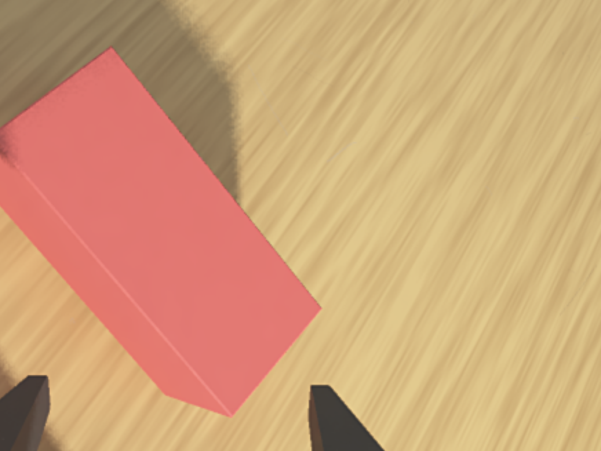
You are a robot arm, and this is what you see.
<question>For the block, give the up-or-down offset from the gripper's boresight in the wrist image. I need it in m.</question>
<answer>up: 0.010</answer>
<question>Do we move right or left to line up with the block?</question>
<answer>left</answer>
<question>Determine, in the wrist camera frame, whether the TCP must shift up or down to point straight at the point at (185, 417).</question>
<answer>down</answer>
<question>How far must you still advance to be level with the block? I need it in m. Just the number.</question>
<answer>0.058</answer>
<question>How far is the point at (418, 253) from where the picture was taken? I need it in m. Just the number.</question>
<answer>0.317</answer>
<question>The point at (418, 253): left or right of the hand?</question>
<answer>right</answer>
